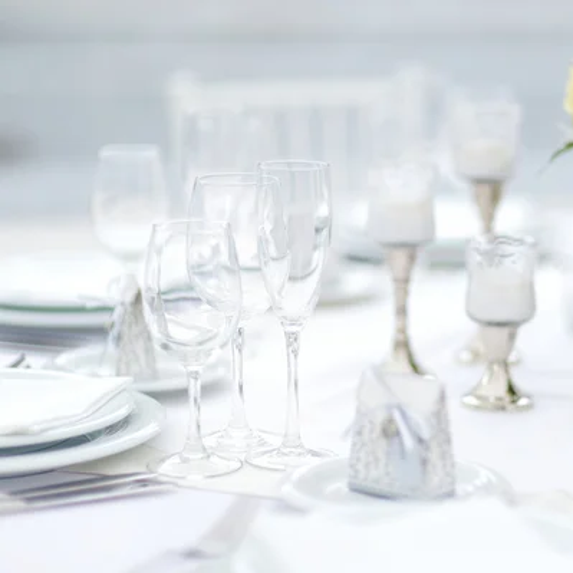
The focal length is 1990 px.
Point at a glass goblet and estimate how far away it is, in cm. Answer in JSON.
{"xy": [292, 279], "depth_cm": 145.7}
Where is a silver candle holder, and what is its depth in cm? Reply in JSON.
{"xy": [500, 315], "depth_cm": 161.1}
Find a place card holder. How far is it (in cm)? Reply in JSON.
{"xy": [401, 438], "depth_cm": 132.3}
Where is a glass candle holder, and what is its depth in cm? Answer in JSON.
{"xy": [401, 243], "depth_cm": 173.5}
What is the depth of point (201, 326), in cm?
139.7
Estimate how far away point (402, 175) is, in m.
1.726
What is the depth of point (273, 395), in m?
1.642
